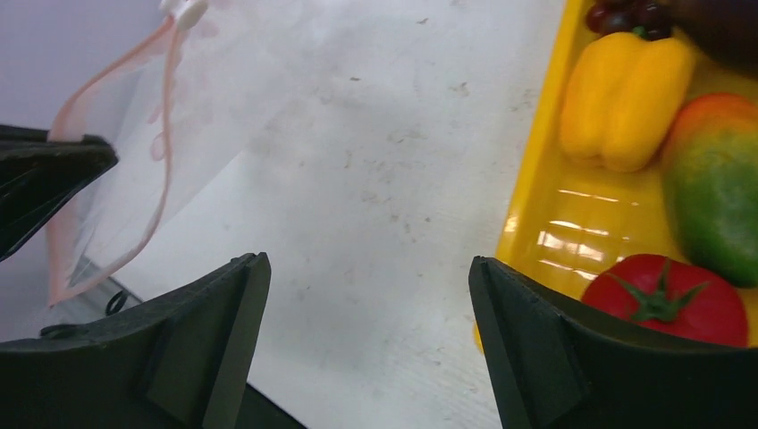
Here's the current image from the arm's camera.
(1) Relative to the gripper, how far over to the left or right is the green-orange fruit near column 709, row 163? Round it.
Solution: Right 19 centimetres
(2) would 3 centimetres of forward travel leave the gripper short of the tomato near column 664, row 294
(yes/no)
Solution: No
(3) What lateral offset separates the yellow toy bell pepper near column 630, row 78 from the gripper's fingertips? Round it.
Solution: Right 16 centimetres
(4) Would the gripper still be short of the yellow tray near column 585, row 219 after advancing 20 centimetres in the direction it points? (yes/no)
Solution: No
(5) If we only count the gripper's forward direction, how far is the green-orange fruit near column 709, row 163 from the fingertips? Round it.
Solution: 8 centimetres
